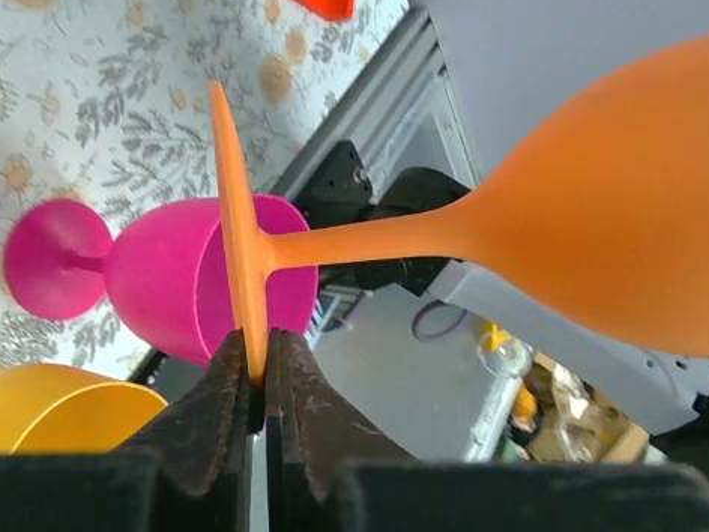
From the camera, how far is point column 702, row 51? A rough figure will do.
The camera is 14 cm from point column 702, row 51.
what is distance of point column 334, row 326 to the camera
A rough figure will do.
62 cm.
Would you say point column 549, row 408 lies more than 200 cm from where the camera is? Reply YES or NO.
YES
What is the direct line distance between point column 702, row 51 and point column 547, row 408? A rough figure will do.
I'd say 314 cm.
